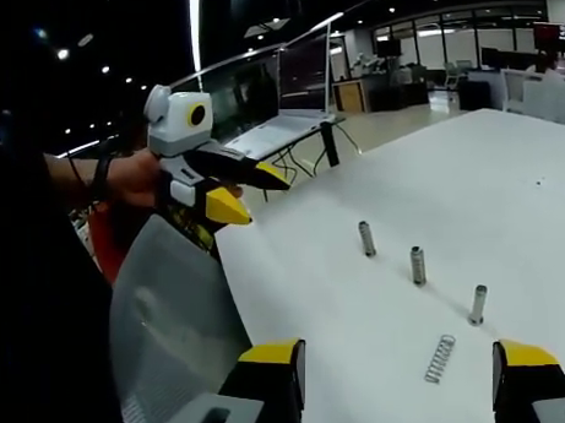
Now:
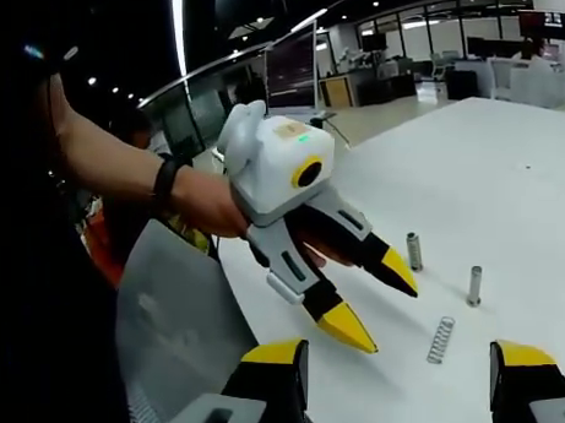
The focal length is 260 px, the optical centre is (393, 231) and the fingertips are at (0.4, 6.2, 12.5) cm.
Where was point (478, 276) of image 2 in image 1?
[482, 296]
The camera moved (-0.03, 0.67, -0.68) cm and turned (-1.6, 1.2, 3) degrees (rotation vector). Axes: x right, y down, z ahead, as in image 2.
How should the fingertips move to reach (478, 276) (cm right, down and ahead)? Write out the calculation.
Match in image 1: (482, 296)
Lens distortion: small
With the camera's turn undone = (482, 296) rotated by (1.6, -1.2, -3) degrees = (478, 283)
Parallax in y = 283 - 276 = 7 px, too small to triangulate
Estimated depth ≈ 25.3 cm
Right of the camera ≈ 8.7 cm
Down from the camera ≈ 4.6 cm
From the fingertips = (right, down, depth) - fingertips = (8.7, 4.6, 25.3) - (0.4, 6.2, 12.5) = (8.3, -1.6, 12.8) cm
If I closed now, would that point be between the fingertips? no
